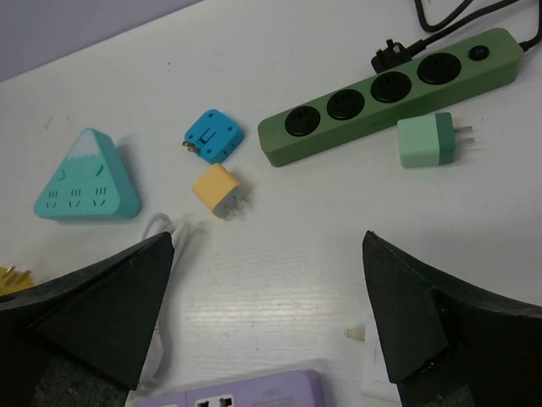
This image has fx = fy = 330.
**Question:** Horizontal position check: is the mint-green cube plug located at x=428, y=141 right or left of the orange-yellow cube plug located at x=220, y=191 in the image?
**Answer:** right

**Question:** Is the orange-yellow cube plug located at x=220, y=191 narrower than a width of 0.026 m?
**Answer:** no

**Question:** Along the horizontal axis of the image, is the blue square plug located at x=211, y=136 left or right of the mint-green cube plug located at x=428, y=141?
**Answer:** left

